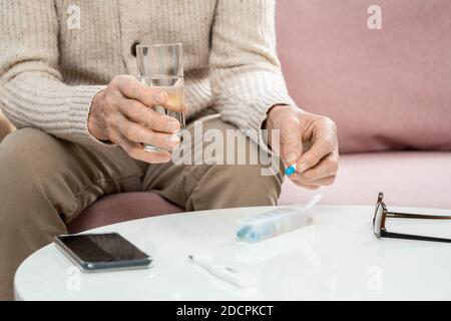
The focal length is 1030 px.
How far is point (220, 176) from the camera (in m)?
1.645
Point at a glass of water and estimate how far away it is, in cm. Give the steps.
Location: (163, 78)
Endpoints: (157, 44), (165, 149)
Size in pixels = sqrt((165 - 157)^2 + (149 - 44)^2) = 105 px
Actual size: about 14.9 cm
Depth = focal length * actual size / size in pixels = 1030 * 14.9 / 105 = 146.2 cm
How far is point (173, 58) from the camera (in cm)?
144.3
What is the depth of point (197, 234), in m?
1.377
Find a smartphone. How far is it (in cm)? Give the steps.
Location: (102, 252)
Endpoints: (55, 244), (151, 260)
Size in pixels = sqrt((151 - 55)^2 + (260 - 244)^2) = 97 px
Actual size: about 11.9 cm
Depth = focal length * actual size / size in pixels = 1030 * 11.9 / 97 = 126.4 cm
